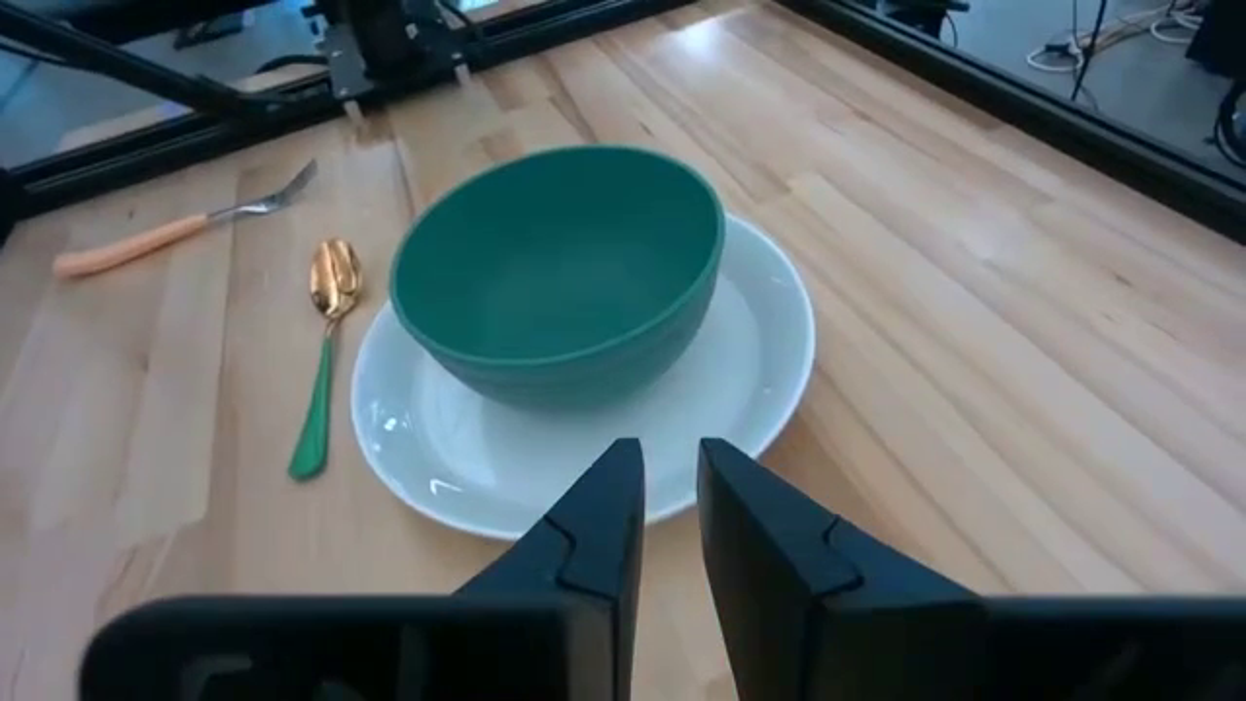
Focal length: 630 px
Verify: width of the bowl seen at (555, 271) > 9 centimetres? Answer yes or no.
Yes.
